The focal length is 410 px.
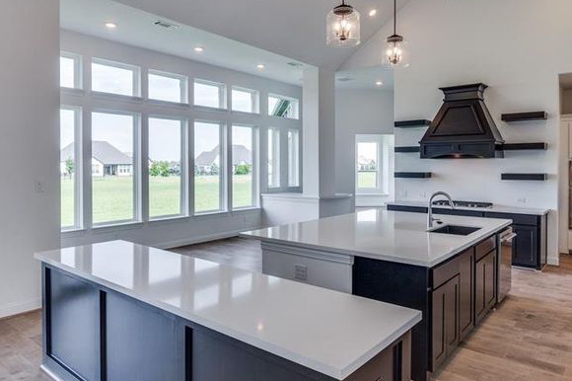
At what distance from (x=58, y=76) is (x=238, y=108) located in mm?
4585

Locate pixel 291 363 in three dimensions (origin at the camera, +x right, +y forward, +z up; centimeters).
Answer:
(2, 143, -58)

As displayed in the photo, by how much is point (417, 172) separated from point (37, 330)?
580cm

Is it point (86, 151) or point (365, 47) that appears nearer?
point (86, 151)

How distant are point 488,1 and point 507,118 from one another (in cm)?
188

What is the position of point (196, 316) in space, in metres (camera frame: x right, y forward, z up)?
(-0.35, 1.68, -0.49)

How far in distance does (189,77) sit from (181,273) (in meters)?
5.83

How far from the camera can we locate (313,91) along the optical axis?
7.63 meters

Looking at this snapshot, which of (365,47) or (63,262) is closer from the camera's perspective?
(63,262)

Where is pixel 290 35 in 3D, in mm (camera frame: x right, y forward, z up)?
(73, 6440, 2489)

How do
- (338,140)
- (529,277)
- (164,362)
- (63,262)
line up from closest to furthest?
(164,362) < (63,262) < (529,277) < (338,140)

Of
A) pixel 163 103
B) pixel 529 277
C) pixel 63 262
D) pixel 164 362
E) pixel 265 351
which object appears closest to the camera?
pixel 265 351

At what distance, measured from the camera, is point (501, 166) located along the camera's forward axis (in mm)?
6389

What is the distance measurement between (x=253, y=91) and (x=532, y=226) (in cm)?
573

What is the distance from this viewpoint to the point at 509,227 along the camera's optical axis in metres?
4.54

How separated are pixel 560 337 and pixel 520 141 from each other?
3.52 m

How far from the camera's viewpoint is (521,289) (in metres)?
4.88

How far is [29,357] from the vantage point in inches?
124

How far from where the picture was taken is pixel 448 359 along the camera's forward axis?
3143 millimetres

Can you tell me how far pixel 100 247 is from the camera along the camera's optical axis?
9.68ft

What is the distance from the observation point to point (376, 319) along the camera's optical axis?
5.37 ft

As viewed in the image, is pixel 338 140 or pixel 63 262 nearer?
pixel 63 262

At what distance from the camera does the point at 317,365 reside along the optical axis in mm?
1303
